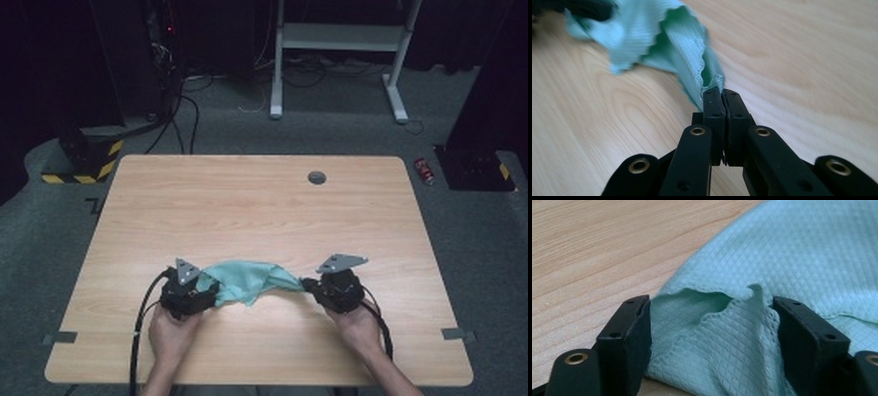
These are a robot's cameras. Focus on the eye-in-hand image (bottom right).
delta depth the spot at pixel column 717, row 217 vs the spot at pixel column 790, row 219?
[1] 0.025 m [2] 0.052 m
1
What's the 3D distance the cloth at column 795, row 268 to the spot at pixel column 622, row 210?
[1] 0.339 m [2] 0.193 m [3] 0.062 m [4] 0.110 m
4
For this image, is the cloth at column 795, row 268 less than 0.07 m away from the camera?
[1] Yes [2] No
2
